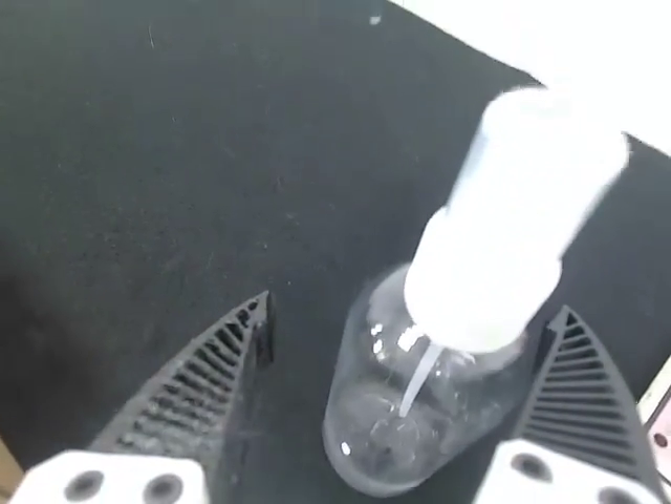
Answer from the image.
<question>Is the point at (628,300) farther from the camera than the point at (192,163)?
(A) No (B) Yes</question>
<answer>A</answer>
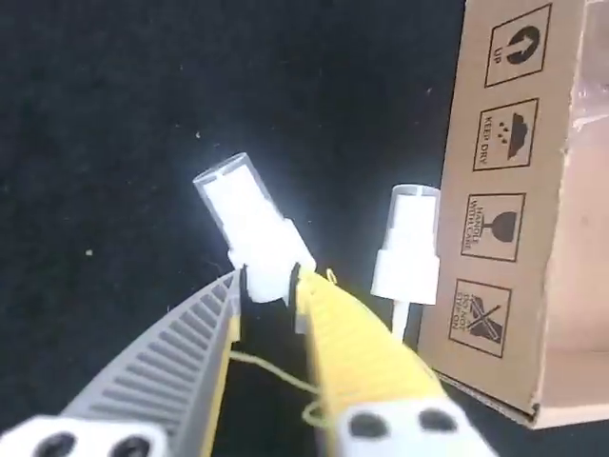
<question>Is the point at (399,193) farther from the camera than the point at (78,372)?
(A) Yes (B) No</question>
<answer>A</answer>
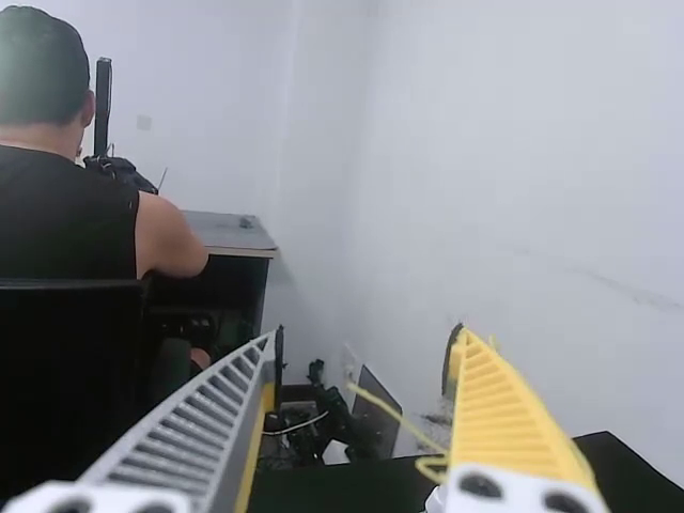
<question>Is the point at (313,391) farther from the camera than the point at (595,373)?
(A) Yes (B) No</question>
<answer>A</answer>
